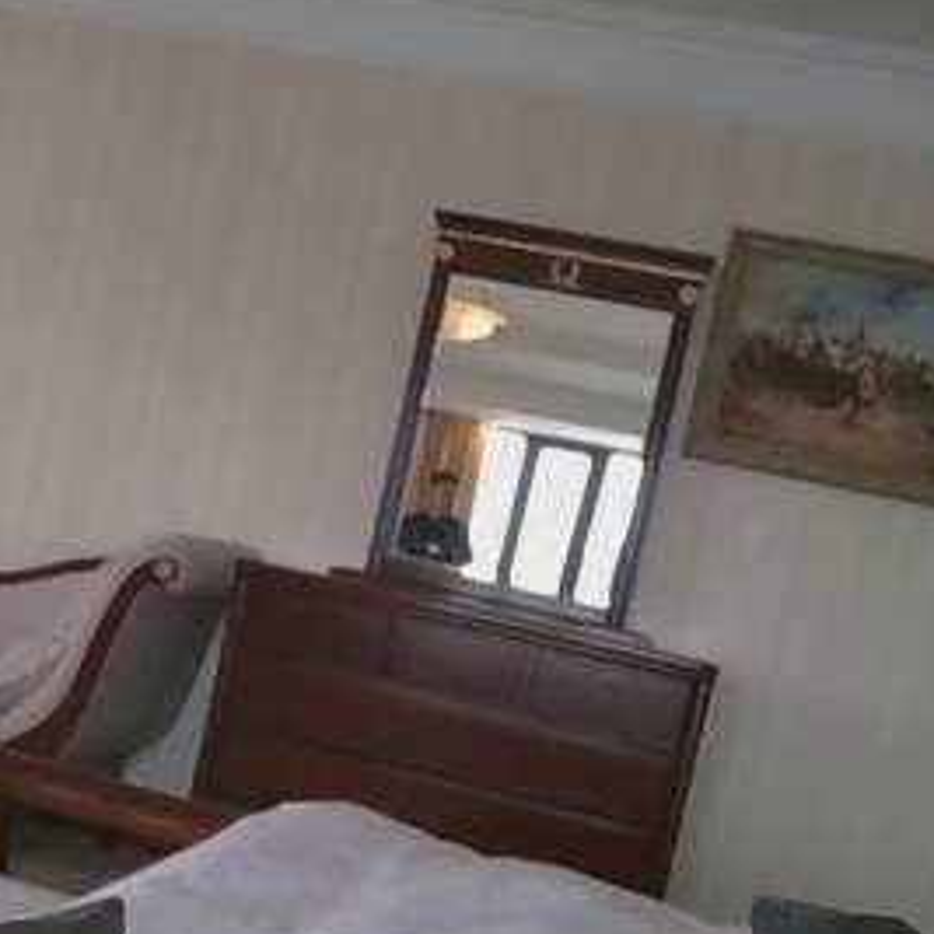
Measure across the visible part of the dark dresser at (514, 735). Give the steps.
Real span ≈ 112.0 cm
Edge pixels: (218, 672), (689, 773)
Span in the image = √((689 − 218)² + (773 − 672)²) = 482 px
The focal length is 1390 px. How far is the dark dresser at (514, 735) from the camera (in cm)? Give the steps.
Depth = focal length × real span ÷ span in the image = 1390 × 112.0 ÷ 482 = 323.0 cm
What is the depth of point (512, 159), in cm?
364.0
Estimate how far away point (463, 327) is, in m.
3.62
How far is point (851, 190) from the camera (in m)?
3.48
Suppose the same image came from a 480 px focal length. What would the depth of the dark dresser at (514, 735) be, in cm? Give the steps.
Depth = focal length × real span ÷ span in the image = 480 × 112.0 ÷ 482 = 111.5 cm
